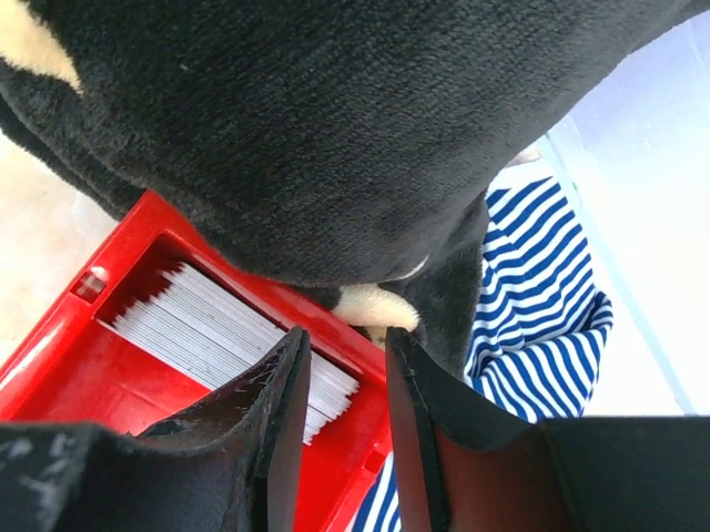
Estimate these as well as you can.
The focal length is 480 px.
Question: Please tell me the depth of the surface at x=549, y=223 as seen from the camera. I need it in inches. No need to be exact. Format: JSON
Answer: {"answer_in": 11}

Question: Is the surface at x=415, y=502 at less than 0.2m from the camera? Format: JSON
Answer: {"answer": true}

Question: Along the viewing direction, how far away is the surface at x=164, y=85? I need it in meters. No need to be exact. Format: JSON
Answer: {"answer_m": 0.10}

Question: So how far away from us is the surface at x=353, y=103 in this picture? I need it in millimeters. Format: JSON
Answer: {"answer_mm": 100}

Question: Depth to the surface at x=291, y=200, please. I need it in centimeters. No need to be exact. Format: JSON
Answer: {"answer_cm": 12}

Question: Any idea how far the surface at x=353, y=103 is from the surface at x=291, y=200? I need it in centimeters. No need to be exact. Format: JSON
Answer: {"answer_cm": 3}

